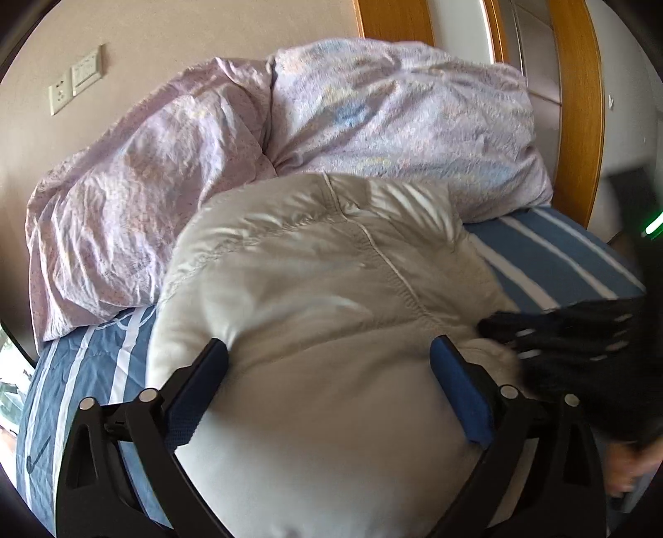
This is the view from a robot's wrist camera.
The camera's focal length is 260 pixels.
<question>Report the depth value at the surface at (x=134, y=131).</question>
<answer>Roughly 26.4 cm.</answer>
<question>Verify: the surface at (x=356, y=257) has smaller depth from the camera than the surface at (x=187, y=381). (Y/N)</question>
<answer>N</answer>
<question>Please tell me the depth of the surface at (x=328, y=142) as seen from the camera.</question>
<answer>It's roughly 33.6 cm from the lens.</answer>
<question>If I'm looking through this camera, how far away is the surface at (x=457, y=234)?</question>
<answer>19.2 cm, roughly.</answer>
<question>Depth of the surface at (x=495, y=315) from the viewer?</question>
<answer>The camera is 15.4 cm from the surface at (x=495, y=315).</answer>
<question>What is the distance between the camera and the surface at (x=402, y=86)?</question>
<answer>Maybe 28.9 cm.</answer>
<question>Measure the surface at (x=356, y=257) to the surface at (x=328, y=142), straight line.</question>
<answer>Close to 25.9 cm.</answer>
<question>Length of the straight line joining the surface at (x=457, y=234) and the surface at (x=495, y=315)?</question>
<answer>approx 7.4 cm</answer>
